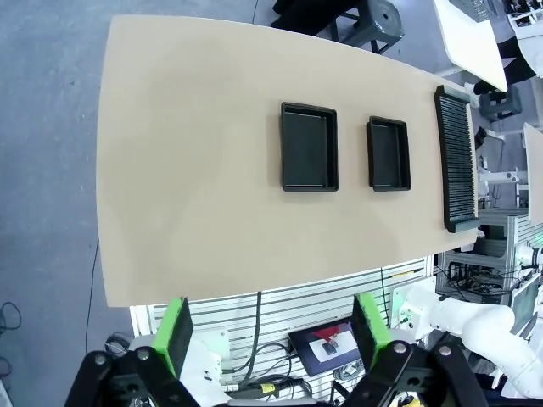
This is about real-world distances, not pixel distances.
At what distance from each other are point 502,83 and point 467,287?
1.627 metres

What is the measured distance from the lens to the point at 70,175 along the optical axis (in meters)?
1.184

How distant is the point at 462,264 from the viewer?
6.596 ft

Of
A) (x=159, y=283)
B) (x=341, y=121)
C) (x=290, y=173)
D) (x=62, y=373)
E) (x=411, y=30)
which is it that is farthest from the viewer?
(x=411, y=30)

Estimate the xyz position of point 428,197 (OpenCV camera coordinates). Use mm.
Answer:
(475, -32, 852)

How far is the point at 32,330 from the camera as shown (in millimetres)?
1099

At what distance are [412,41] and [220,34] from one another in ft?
7.266

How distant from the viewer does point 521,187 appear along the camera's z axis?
2.974 metres

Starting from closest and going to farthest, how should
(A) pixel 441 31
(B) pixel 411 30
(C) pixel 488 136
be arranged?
(A) pixel 441 31 < (B) pixel 411 30 < (C) pixel 488 136

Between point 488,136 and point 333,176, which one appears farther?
point 488,136

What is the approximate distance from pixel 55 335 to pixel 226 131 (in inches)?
54.27

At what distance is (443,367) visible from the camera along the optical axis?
0.276 feet

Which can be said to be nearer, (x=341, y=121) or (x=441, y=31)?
(x=341, y=121)

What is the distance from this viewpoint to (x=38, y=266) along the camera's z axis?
1125mm

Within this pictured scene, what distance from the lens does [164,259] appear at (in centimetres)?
55.5

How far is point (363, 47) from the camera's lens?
186.3 cm

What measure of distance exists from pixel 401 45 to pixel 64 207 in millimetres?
2501

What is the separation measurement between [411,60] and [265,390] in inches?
95.29

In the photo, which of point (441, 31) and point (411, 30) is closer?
point (441, 31)

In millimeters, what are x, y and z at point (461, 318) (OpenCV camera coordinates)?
(583, 343, 776)

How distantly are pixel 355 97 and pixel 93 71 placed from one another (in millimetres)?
1225

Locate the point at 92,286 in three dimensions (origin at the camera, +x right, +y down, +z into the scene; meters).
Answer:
(-0.852, 0.372, 1.238)

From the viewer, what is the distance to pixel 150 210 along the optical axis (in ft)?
1.782
